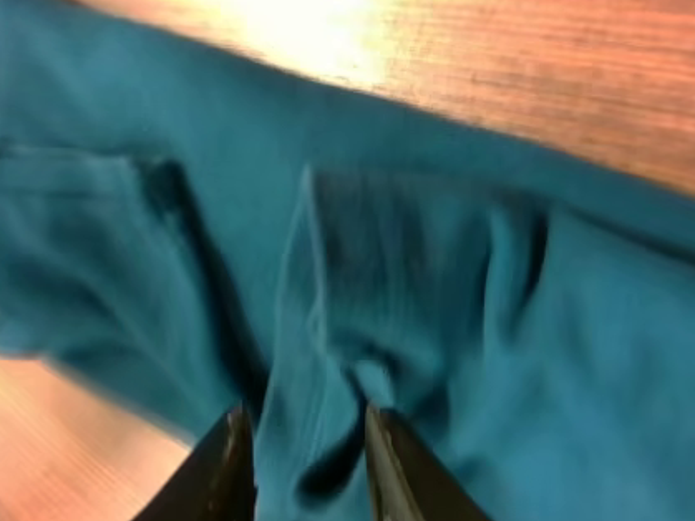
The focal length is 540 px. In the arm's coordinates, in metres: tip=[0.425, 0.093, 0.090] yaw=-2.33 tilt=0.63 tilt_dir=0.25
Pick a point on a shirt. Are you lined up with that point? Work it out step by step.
Shirt: at (493, 317)
Spot straight below the gripper: (477, 313)
Error right in the picture ≈ 0.006 m
Error up in the picture ≈ 0.000 m
Picture right, in the arm's axes = (cos(yaw), sin(yaw)) = (cos(-2.33), sin(-2.33)) = (-0.688, -0.725)
Picture up, in the arm's axes = (-sin(yaw), cos(yaw)) = (0.725, -0.688)
Move = error right * picture right + error up * picture up = 0.006 * (-0.688, -0.725) + 0.000 * (0.725, -0.688) = (-0.004, -0.004) m
Target = tip + move = (0.425, 0.093) + (-0.004, -0.004) = (0.421, 0.089) m
Length of the move = sqrt((-0.004)^2 + (-0.004)^2) = 0.006 m
Lined up (within 0.02 m)? 0.006 < 0.02, so yes
